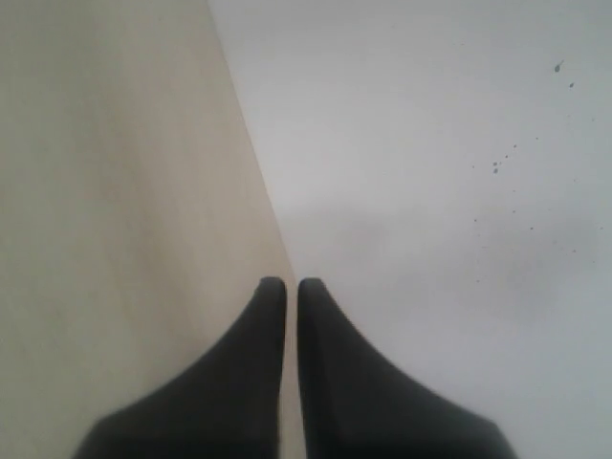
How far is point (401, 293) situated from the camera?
0.70 m

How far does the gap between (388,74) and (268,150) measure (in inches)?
7.91

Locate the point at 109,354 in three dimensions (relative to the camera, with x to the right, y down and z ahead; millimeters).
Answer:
(-132, 99, 323)

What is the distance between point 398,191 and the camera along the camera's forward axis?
25.95 inches

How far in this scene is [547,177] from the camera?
0.61 metres

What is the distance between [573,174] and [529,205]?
0.06 meters

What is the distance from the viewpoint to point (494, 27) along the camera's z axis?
0.57m

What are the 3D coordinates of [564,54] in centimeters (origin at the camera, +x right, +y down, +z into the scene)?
(30.8, -18.2, 56.2)

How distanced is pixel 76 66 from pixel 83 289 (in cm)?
17.2

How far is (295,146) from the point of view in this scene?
2.231 ft

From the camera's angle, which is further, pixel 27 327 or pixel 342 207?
pixel 342 207

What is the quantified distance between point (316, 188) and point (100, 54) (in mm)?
362

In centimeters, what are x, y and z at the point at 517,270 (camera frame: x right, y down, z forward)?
(29.1, 8.4, 64.6)

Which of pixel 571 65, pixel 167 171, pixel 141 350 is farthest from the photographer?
pixel 571 65

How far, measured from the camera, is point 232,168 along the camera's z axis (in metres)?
0.60

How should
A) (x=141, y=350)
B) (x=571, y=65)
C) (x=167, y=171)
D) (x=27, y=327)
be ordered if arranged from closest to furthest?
(x=27, y=327), (x=141, y=350), (x=167, y=171), (x=571, y=65)

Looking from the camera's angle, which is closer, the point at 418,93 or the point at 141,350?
the point at 141,350

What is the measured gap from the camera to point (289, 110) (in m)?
0.67

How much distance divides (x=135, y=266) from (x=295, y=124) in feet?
1.19

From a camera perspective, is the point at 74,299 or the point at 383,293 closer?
the point at 74,299

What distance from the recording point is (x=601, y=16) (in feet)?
1.78

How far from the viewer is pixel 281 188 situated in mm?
703

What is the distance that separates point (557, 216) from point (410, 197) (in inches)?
7.31
